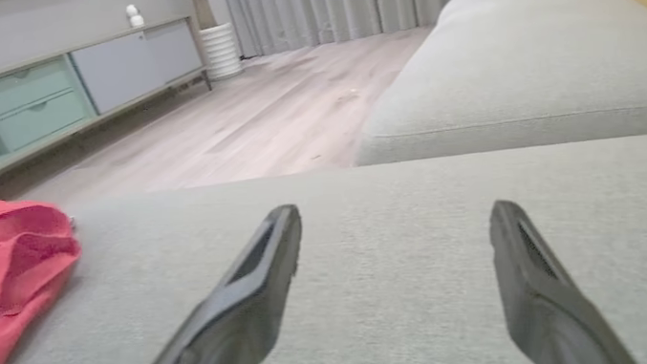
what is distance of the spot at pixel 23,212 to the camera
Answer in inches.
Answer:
I'd estimate 17.3 in.
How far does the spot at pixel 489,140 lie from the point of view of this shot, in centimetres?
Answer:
Somewhere near 60.8 cm.
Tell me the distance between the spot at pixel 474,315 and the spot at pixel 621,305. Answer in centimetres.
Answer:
It comes to 7.4 cm.
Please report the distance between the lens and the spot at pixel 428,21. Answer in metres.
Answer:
Approximately 3.644 m.
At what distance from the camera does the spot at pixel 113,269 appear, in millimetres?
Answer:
Around 415 mm.
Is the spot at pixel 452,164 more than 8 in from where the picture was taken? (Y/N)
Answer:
Y
